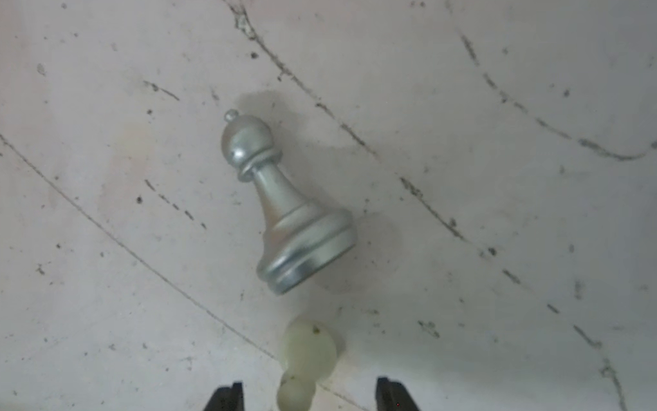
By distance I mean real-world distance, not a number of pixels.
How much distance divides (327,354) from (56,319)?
0.278 feet

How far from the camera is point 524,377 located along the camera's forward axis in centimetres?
11.7

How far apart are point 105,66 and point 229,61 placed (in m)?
0.04

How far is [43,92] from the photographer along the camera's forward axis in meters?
0.12

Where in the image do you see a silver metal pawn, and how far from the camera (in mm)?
(287,213), 97 mm

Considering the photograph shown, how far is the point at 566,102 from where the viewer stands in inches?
3.97

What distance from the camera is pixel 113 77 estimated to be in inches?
4.45

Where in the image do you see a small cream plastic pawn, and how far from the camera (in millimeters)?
(305,358), 120 millimeters

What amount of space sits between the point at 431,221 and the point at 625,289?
0.153ft

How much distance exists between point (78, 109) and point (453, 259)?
0.11 m

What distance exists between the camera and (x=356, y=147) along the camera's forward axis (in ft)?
0.36

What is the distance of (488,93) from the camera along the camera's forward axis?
102 mm

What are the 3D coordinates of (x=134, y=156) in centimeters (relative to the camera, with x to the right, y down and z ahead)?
(-5.5, -1.3, 11.7)

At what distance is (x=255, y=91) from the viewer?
4.30 inches

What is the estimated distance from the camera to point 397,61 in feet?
0.34

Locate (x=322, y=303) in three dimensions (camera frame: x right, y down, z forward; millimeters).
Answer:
(-2, 24, 120)
